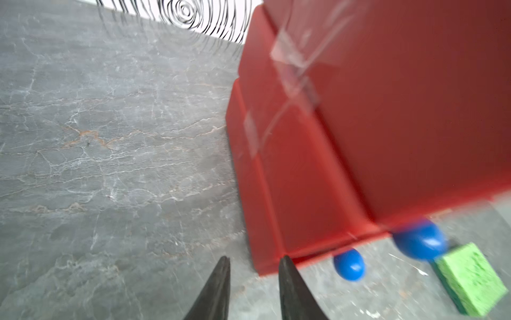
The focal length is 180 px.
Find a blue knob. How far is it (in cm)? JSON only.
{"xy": [348, 262], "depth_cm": 18.0}
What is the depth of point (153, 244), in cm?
17.4
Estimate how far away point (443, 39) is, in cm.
5.6
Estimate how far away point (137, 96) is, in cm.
25.6
